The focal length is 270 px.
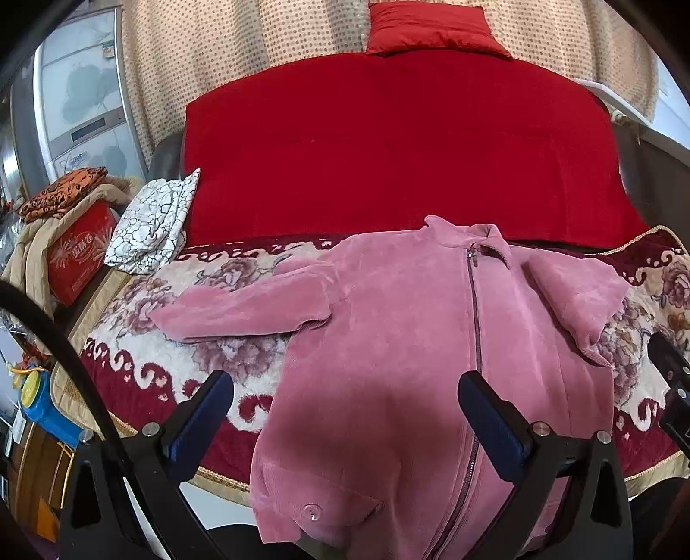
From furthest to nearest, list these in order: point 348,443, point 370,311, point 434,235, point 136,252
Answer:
point 136,252 → point 434,235 → point 370,311 → point 348,443

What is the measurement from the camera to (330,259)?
0.444m

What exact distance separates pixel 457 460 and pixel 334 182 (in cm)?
56.5

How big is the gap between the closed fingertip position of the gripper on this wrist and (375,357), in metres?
0.167

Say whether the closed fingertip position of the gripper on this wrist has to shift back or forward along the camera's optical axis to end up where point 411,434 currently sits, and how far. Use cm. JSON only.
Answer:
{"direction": "forward", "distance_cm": 8.6}

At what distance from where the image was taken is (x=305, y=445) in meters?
0.224

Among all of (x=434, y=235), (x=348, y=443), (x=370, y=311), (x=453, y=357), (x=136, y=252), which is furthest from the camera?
(x=136, y=252)

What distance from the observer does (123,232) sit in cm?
52.6

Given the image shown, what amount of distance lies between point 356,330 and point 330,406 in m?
0.104

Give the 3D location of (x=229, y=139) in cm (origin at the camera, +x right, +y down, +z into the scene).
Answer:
(-32.7, -45.0, 60.8)

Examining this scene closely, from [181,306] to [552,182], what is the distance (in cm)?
81.4

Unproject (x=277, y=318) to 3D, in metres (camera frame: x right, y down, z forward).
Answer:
(-0.078, 0.026, 0.307)

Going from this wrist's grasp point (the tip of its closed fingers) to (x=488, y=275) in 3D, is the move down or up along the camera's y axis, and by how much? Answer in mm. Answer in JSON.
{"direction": "up", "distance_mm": 65}

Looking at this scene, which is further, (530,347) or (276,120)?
(276,120)

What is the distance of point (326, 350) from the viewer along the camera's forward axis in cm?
30.2

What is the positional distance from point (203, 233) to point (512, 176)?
2.629 feet

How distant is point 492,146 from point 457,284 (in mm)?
389

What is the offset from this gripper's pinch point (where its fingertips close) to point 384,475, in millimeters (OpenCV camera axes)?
(37, 128, 66)

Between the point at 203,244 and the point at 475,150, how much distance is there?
2.413ft

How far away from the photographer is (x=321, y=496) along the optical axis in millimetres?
196

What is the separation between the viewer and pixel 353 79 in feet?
1.654

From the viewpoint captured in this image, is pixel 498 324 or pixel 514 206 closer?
pixel 498 324

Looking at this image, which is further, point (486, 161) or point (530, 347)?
point (486, 161)

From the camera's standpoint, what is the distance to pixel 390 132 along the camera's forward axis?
51.7cm

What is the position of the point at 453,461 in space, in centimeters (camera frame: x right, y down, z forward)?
(9.9, 14.9, 18.9)

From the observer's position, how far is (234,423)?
0.836ft

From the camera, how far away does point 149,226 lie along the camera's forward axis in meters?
0.532
